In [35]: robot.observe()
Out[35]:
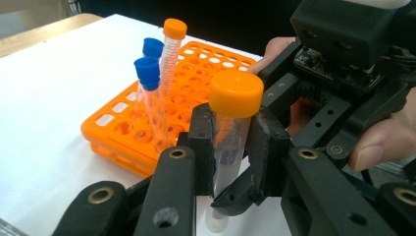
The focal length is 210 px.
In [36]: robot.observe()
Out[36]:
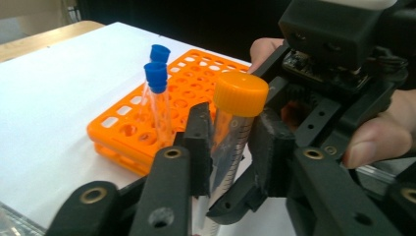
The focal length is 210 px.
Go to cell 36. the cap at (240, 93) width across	2 centimeters
